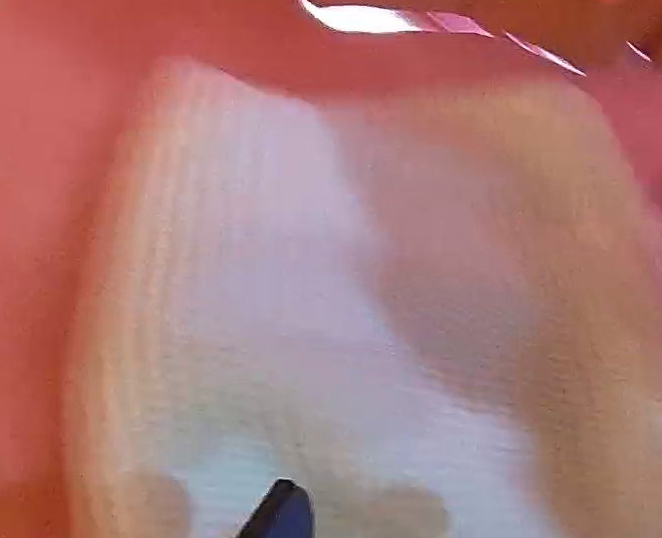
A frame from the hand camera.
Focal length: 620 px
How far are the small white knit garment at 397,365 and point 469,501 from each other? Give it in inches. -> around 2.5 inches
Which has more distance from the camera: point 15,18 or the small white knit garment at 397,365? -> point 15,18
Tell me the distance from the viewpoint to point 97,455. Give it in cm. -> around 20.4 centimetres
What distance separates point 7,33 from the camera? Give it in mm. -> around 407 millimetres
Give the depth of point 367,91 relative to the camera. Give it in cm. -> around 42.0 centimetres
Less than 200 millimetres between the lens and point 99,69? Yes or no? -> no
